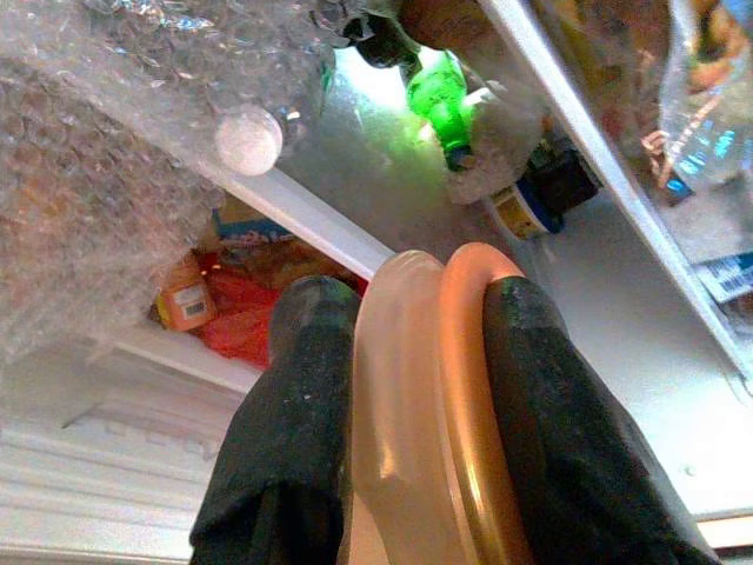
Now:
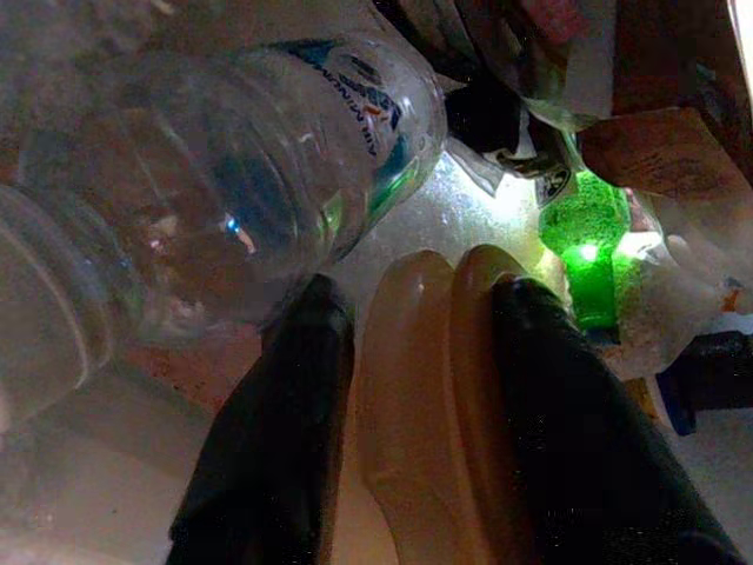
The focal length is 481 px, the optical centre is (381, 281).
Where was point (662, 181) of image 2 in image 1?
[461, 36]
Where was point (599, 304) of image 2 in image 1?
[456, 136]
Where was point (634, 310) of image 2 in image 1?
[479, 134]
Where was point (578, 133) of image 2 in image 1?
[399, 17]
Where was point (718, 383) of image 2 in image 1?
[563, 185]
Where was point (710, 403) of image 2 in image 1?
[563, 202]
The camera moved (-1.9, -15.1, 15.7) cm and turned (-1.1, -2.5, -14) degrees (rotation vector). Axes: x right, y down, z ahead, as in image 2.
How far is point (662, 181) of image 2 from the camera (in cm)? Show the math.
In image 1: (461, 36)
Lens distortion: small
Without the rotation = (461, 36) rotated by (1.1, 2.5, 14) degrees = (543, 51)
Shift in y = 51 - 181 = -130 px
Pixels from centre = 51 - 281 = -230 px
Depth = (focal length × move down - pixels from centre × move ahead) / shift = (481 × (-15.1) - (-230) × 15.7) / (-130) = (-7263.1 - (-3611)) / (-130) = -3652.1 / (-130) = 28.1 cm
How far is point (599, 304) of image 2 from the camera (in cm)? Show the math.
In image 1: (456, 136)
Lens distortion: small
Without the rotation = (456, 136) rotated by (1.1, 2.5, 14) degrees = (513, 150)
Shift in y = 150 - 304 = -154 px
Pixels from centre = 150 - 281 = -131 px
Depth = (focal length × move down - pixels from centre × move ahead) / shift = (481 × (-15.1) - (-131) × 15.7) / (-154) = (-7263.1 - (-2056.7)) / (-154) = -5206.4 / (-154) = 33.8 cm
